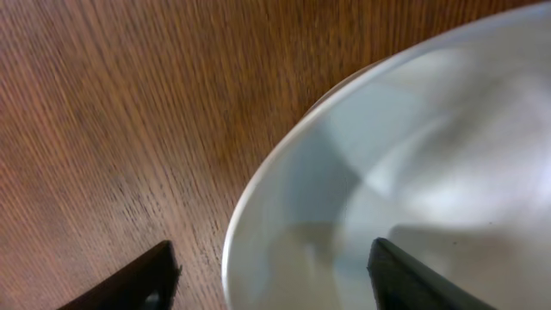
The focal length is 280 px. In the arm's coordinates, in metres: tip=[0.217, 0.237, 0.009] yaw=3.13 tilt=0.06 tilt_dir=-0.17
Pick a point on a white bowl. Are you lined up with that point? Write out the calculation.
White bowl: at (411, 163)
Going straight down, the gripper lands at: (275, 238)
Offset right in the picture ≈ 0.046 m
Offset up in the picture ≈ 0.029 m
Picture right, in the arm's axes = (cos(yaw), sin(yaw)) = (cos(3.13), sin(3.13)) = (-1.000, 0.012)
Picture up, in the arm's axes = (-sin(yaw), cos(yaw)) = (-0.012, -1.000)
Move = offset right × picture right + offset up × picture up = 0.046 × (-1.000, 0.012) + 0.029 × (-0.012, -1.000) = (-0.046, -0.028) m
Goal = tip + move = (0.217, 0.237) + (-0.046, -0.028) = (0.171, 0.209) m
Length of the move = √((-0.046)² + (-0.028)²) = 0.054 m
Lined up (within 0.02 m)? 0.054 ≥ 0.02, so no
